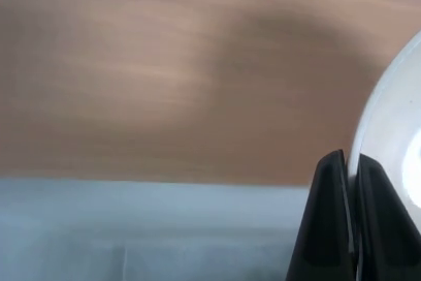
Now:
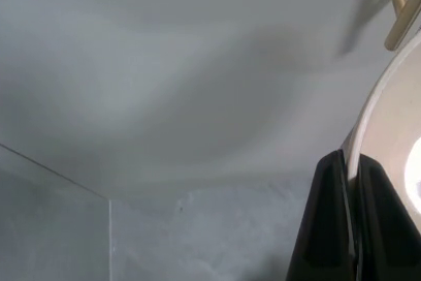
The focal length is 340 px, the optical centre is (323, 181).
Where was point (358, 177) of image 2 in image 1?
on the gripper
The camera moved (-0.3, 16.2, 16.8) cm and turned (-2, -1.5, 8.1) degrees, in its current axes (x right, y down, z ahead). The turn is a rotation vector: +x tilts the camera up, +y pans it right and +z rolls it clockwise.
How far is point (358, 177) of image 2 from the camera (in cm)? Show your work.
In image 1: it moves with the camera, so can't triangulate
Depth ≈ 10.9 cm
